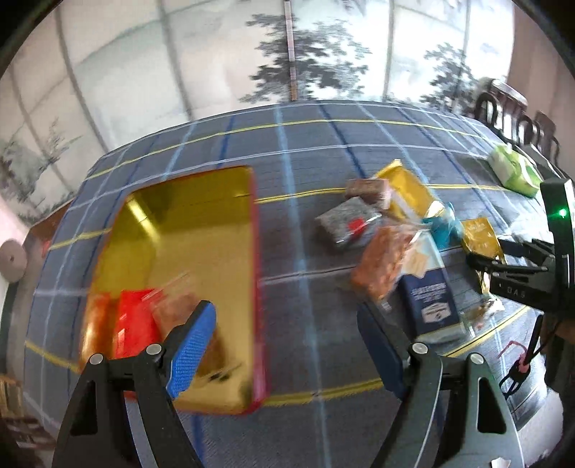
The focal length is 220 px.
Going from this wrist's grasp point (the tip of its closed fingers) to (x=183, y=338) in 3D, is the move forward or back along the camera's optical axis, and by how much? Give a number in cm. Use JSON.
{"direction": "back", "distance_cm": 5.3}

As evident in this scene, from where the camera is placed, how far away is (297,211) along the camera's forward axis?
0.251 meters

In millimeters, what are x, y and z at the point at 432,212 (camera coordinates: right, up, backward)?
(174, 38, -220)

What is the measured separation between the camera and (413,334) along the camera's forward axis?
155 millimetres

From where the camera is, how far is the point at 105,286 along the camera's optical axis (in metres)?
0.174

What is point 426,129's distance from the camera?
0.377 metres

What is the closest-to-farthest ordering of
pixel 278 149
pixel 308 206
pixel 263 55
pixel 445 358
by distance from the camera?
pixel 445 358, pixel 308 206, pixel 278 149, pixel 263 55

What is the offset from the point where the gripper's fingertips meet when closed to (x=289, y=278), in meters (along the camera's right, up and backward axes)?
(0.002, 0.004, -0.074)

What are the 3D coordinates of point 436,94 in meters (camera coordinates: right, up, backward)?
(0.836, 0.836, -0.807)

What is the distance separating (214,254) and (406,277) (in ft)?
0.628

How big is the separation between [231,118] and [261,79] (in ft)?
1.660

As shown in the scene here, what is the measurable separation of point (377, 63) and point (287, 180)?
38.31 inches

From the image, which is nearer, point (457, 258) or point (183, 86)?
point (457, 258)

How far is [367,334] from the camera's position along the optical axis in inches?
3.62

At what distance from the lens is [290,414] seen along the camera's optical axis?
0.444 feet

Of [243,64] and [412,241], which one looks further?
[243,64]

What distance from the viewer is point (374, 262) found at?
0.587 ft

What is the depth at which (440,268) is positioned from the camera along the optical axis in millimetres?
177

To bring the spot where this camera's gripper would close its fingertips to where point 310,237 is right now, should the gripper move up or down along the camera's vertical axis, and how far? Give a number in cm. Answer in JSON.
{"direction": "up", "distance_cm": 4.2}

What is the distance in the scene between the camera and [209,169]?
31.9cm

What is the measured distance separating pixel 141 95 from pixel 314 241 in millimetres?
1036

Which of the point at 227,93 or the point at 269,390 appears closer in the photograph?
the point at 269,390

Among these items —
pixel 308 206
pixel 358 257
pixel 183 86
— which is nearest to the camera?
pixel 358 257

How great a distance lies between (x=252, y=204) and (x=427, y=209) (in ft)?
0.657

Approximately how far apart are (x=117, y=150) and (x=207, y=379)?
63.6 cm

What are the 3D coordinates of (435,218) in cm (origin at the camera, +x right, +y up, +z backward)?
(16.4, 2.9, -20.5)

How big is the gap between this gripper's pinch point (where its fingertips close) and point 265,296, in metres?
0.069
